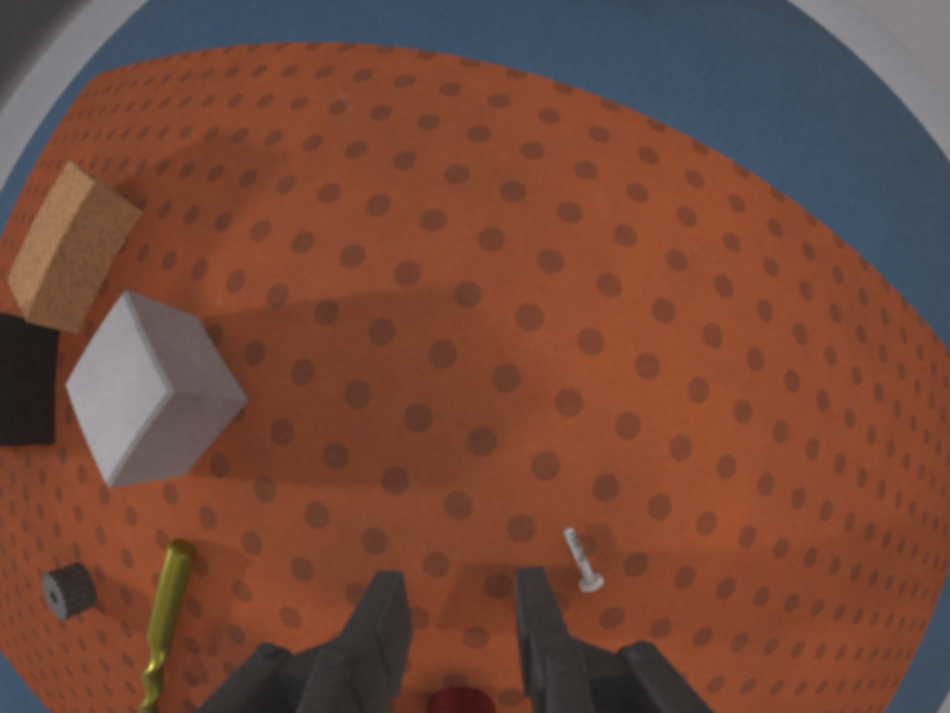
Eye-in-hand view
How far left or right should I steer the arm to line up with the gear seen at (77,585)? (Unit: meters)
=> left by 0.174 m
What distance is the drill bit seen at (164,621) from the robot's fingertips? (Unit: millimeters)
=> 114 mm
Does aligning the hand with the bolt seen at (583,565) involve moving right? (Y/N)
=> Y
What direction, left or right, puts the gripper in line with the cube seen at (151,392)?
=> left
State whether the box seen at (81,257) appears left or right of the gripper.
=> left
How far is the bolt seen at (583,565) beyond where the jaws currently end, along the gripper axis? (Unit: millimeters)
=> 5 mm
